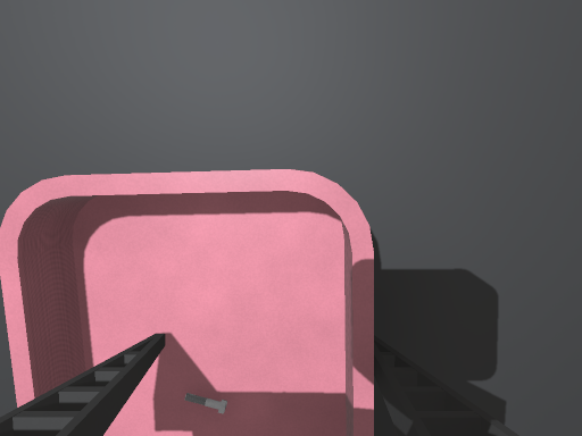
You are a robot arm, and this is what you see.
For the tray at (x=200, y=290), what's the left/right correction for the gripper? left 2.5 cm
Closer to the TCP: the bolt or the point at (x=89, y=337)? the bolt
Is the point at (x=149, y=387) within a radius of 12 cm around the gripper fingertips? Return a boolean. true
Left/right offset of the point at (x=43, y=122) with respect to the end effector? left 8.5 cm
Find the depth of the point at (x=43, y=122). 14.4 cm
